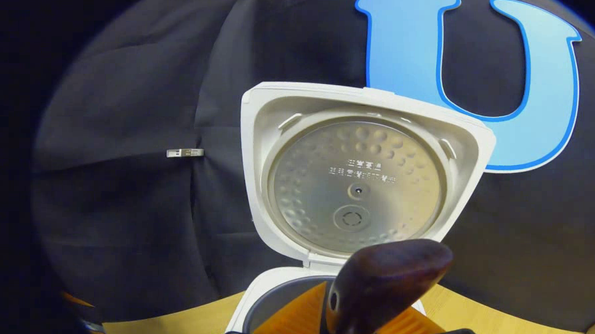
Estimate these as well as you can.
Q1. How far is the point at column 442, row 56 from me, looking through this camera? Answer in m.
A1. 0.169

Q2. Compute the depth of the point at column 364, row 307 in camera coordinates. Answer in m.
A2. 0.056

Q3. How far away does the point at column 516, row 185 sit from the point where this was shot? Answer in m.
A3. 0.148

